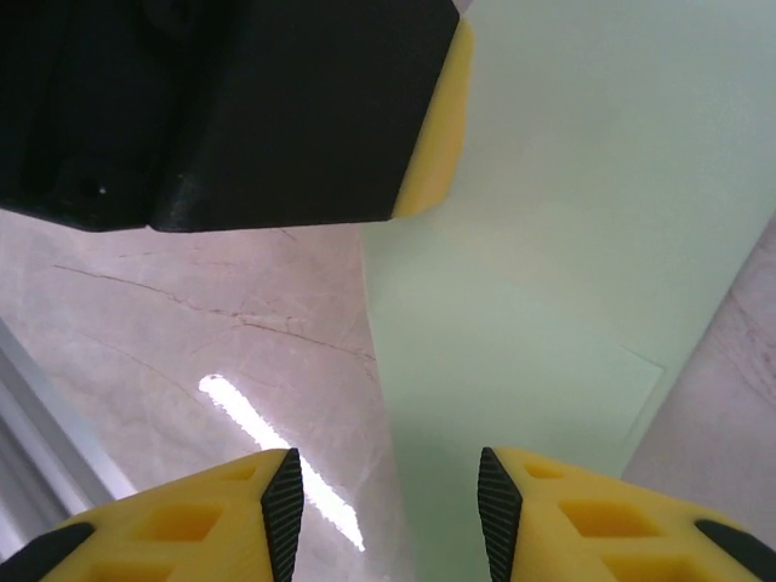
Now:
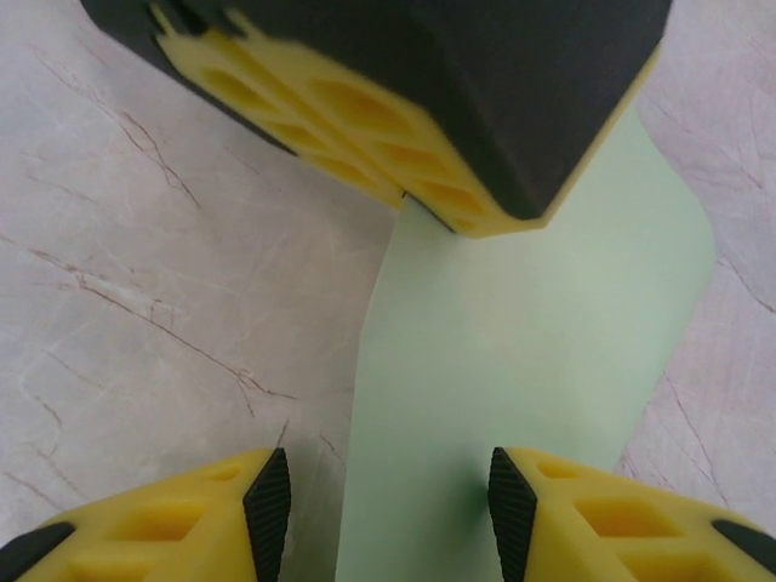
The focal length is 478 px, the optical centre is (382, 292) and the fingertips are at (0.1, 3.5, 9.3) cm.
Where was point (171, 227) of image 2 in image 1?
[282, 262]
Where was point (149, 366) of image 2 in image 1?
[297, 364]
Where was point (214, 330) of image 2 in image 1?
[330, 326]
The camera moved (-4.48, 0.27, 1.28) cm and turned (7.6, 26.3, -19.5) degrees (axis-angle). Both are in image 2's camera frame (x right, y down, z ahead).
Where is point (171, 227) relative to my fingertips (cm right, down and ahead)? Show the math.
Match in image 1: (282, 262)
Lens distortion: small
Without the rotation = (282, 262) rotated by (-7.6, -26.3, 19.5) degrees = (23, 243)
Shift in x = 23 - 171 = -148 px
Pixels from centre = 23 - 382 = -359 px
Depth = (focal length * move right - pixels from centre * move ahead) / shift = (478 * (-4.48) - (-359) * 1.28) / (-148) = (-2141.44 - (-459.52)) / (-148) = -1681.92 / (-148) = 11.4 cm
Right of the camera = (x - centre x) * depth / focal length = (171 - 382) * 11.4 / 478 = -5.0 cm
Down from the camera = (y - centre y) * depth / focal length = (227 - 292) * 11.4 / 478 = -1.6 cm
From the fingertips = (right, down, depth) - fingertips = (-5.0, -1.6, 11.4) - (0.1, 3.5, 9.3) = (-5.1, -5.1, 2.1) cm
If I closed now, would that point be between the fingertips? no
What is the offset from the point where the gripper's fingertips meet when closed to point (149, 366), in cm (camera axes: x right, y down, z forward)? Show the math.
Match in image 1: (297, 364)
Lens distortion: small
Without the rotation = (297, 364) rotated by (-7.6, -26.3, 19.5) degrees = (-13, 370)
Shift in x = -13 - 149 = -162 px
Pixels from centre = -13 - 382 = -395 px
Depth = (focal length * move right - pixels from centre * move ahead) / shift = (478 * (-4.48) - (-395) * 1.28) / (-162) = (-2141.44 - (-505.6)) / (-162) = -1635.84 / (-162) = 10.1 cm
Right of the camera = (x - centre x) * depth / focal length = (149 - 382) * 10.1 / 478 = -4.9 cm
Down from the camera = (y - centre y) * depth / focal length = (366 - 292) * 10.1 / 478 = 1.6 cm
From the fingertips = (right, down, depth) - fingertips = (-4.9, 1.6, 10.1) - (0.1, 3.5, 9.3) = (-5.0, -1.9, 0.8) cm
If I closed now, would that point be between the fingertips? no
